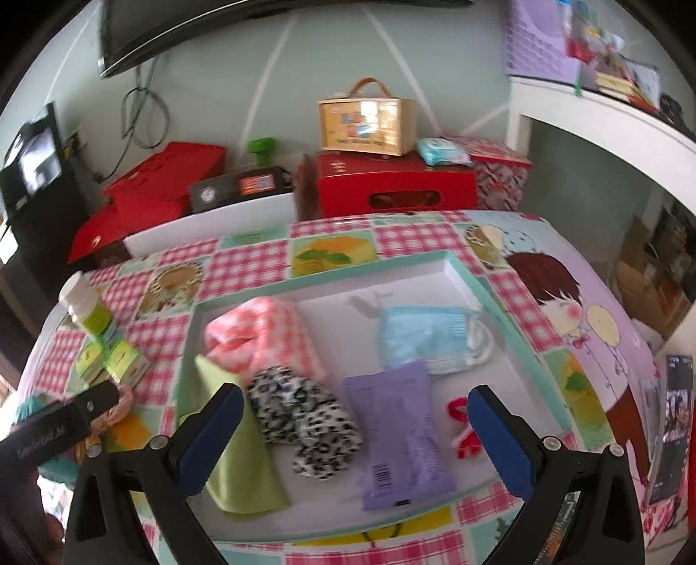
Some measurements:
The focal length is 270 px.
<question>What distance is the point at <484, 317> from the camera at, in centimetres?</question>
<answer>The camera is 22.9 centimetres from the point at <484, 317>.</answer>
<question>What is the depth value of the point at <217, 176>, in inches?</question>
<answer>Depth: 22.4 inches.</answer>
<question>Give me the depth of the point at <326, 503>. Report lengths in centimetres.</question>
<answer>Looks like 13.6 centimetres.</answer>
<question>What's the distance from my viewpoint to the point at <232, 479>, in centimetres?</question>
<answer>I'd say 12.8 centimetres.</answer>
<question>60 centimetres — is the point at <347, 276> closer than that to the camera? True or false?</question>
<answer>true</answer>
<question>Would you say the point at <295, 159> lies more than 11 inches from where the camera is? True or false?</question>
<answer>true</answer>
